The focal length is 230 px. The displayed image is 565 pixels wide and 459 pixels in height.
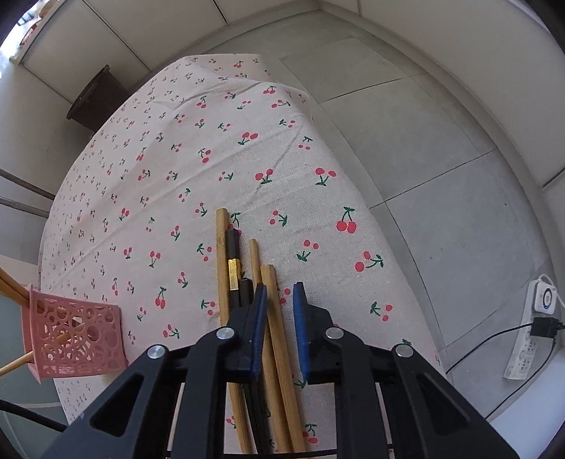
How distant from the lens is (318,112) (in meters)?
0.48

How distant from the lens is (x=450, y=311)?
11.67 inches

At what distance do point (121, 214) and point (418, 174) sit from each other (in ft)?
1.59

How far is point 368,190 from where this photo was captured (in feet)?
1.31

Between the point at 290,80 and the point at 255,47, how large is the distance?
1.083ft

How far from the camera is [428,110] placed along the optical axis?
1.332 ft

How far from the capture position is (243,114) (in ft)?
0.61

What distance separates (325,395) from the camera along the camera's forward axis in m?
0.11

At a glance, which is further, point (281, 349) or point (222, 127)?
point (222, 127)

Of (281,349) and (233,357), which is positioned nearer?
(233,357)

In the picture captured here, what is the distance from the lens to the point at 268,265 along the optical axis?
0.14 m

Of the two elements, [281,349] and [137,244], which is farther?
[137,244]

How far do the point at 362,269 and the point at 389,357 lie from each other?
0.06 m

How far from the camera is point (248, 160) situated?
0.17m

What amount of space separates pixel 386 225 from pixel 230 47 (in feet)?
3.08

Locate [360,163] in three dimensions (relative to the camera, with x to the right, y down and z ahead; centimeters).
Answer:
(15.5, -13.1, 41.8)

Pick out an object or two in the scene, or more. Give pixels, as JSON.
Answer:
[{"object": "power strip", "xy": [524, 348]}, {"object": "gold band", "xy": [233, 274]}, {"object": "pink basket", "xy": [76, 334]}]

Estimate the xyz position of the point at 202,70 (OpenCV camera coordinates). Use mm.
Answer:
(-100, -203, 222)
